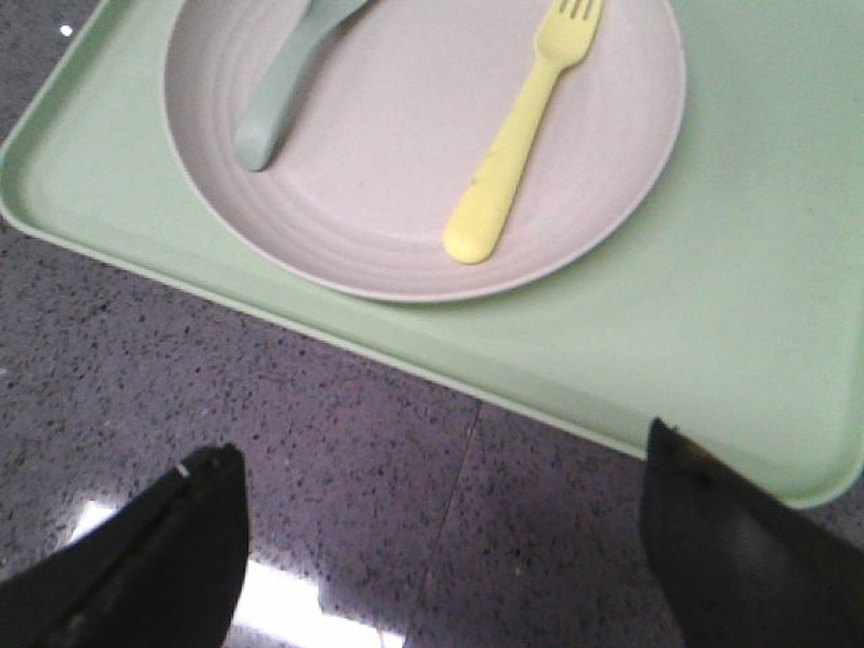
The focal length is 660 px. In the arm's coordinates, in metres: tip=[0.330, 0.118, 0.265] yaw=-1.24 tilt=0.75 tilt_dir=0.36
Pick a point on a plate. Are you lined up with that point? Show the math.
Plate: pixel (409, 95)
Where the gripper would land if lowered straight down: (455, 539)
Offset right in the image ~ -0.015 m
Offset up in the image ~ 0.199 m
Image right, in the arm's axes = (cos(yaw), sin(yaw)) = (cos(-1.24), sin(-1.24)) = (0.325, -0.946)
Image up, in the arm's axes = (-sin(yaw), cos(yaw)) = (0.946, 0.325)
Move = offset right * image right + offset up * image up = -0.015 * (0.325, -0.946) + 0.199 * (0.946, 0.325) = (0.183, 0.079) m
Goal = tip + move = (0.330, 0.118) + (0.183, 0.079) = (0.513, 0.197) m
Distance to move = sqrt(0.183**2 + 0.079**2) = 0.199 m
Lined up (within 0.02 m)? 0.199 >= 0.02, so no
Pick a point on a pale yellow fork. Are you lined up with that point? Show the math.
Pale yellow fork: pixel (569, 27)
Where the gripper would land if lowered straight down: (455, 539)
Offset right in the image ~ 0.062 m
Offset up in the image ~ 0.230 m
Image right, in the arm's axes = (cos(yaw), sin(yaw)) = (cos(-1.24), sin(-1.24)) = (0.325, -0.946)
Image up, in the arm's axes = (-sin(yaw), cos(yaw)) = (0.946, 0.325)
Move = offset right * image right + offset up * image up = 0.062 * (0.325, -0.946) + 0.230 * (0.946, 0.325) = (0.238, 0.016) m
Goal = tip + move = (0.330, 0.118) + (0.238, 0.016) = (0.568, 0.134) m
Distance to move = sqrt(0.238**2 + 0.016**2) = 0.239 m
Lined up (within 0.02 m)? 0.239 >= 0.02, so no
